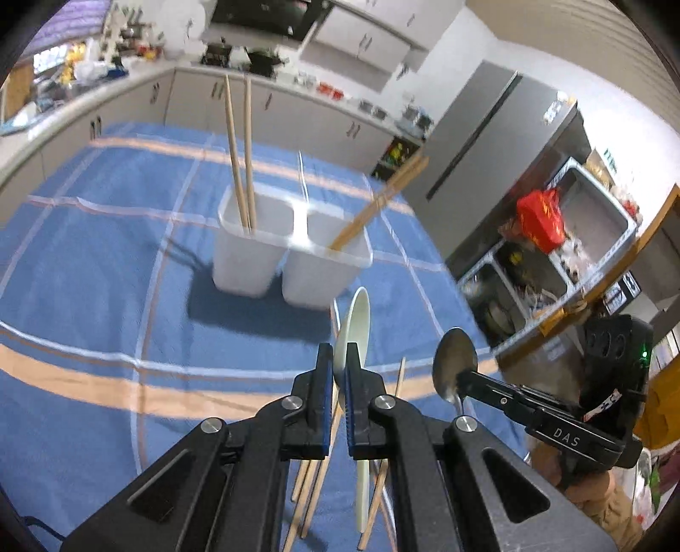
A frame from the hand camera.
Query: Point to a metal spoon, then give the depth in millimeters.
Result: (454, 367), 174mm
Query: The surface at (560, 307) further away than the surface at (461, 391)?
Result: Yep.
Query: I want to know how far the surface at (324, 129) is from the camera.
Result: Approximately 1926mm.
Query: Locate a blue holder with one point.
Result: There isn't a blue holder in this view.
